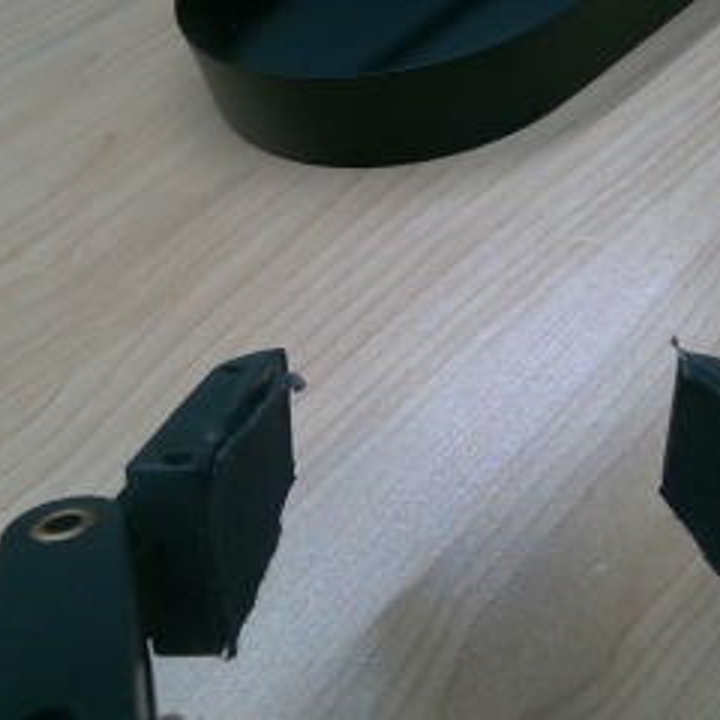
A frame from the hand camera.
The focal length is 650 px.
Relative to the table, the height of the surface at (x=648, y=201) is 0.0 cm.
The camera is 12.6 cm above the table.
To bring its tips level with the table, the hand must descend 2.8 cm.
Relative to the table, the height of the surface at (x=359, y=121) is 1.5 cm.
